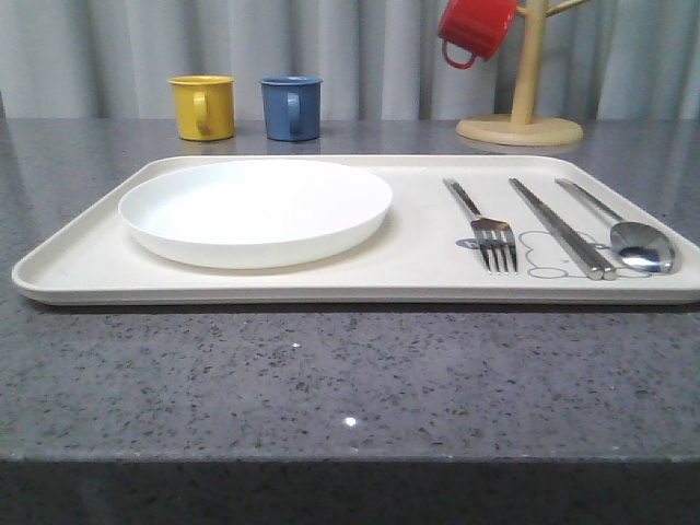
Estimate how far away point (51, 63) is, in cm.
74.4
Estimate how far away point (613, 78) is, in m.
0.749
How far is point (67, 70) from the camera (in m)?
0.750
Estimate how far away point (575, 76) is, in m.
0.797
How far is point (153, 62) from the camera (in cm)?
74.3
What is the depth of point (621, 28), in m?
0.724
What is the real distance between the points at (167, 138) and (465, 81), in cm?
43.4
